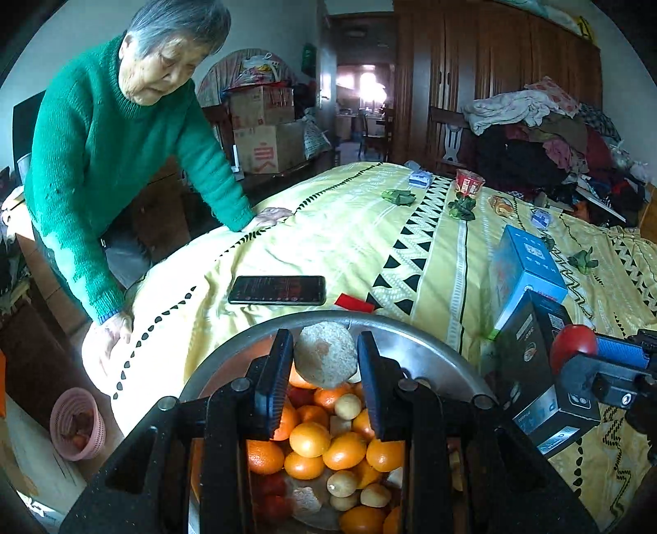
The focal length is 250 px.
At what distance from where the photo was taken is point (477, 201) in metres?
0.912

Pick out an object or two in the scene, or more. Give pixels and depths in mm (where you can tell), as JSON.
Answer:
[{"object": "bedspread", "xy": [349, 238], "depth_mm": 577}, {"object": "green sweater", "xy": [115, 164]}, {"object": "pink basket", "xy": [76, 423]}, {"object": "black box", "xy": [542, 370]}, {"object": "phone", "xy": [277, 290], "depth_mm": 422}, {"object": "rough brown round fruit", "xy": [327, 360], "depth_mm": 113}]

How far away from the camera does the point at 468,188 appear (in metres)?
0.887

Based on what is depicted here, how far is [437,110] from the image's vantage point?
158.6 cm

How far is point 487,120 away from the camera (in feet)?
3.742

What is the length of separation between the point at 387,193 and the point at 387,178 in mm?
238

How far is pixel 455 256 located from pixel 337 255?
278 mm

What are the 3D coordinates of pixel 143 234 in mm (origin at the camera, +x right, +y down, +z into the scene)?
(-774, -163, 853)

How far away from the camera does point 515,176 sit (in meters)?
1.149

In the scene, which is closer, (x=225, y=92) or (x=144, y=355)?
(x=144, y=355)

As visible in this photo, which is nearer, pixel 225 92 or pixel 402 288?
pixel 402 288

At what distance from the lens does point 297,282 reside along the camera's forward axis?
0.440 metres

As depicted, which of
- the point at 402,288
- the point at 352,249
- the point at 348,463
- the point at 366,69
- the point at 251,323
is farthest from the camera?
the point at 366,69

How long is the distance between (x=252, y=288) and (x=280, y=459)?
0.293 metres

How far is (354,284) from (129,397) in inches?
15.97

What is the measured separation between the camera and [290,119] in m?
1.577

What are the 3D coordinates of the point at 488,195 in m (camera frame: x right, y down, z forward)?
(0.772, -0.372, 0.986)

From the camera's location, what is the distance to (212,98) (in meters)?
1.313
